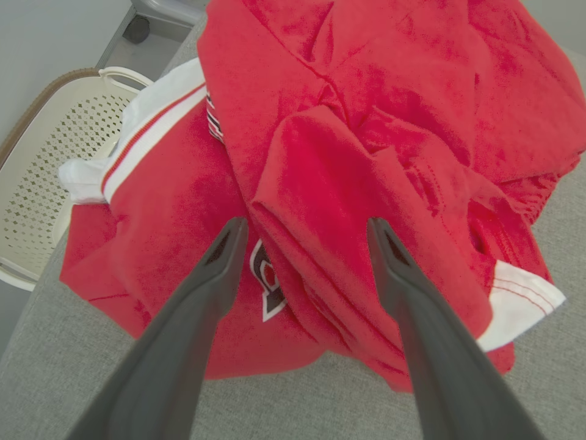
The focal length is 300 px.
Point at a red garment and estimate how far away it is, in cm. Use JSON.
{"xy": [395, 92], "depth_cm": 13.3}
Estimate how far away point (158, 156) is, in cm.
13.7
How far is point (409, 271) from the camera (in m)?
0.080
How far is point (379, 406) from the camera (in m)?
0.159
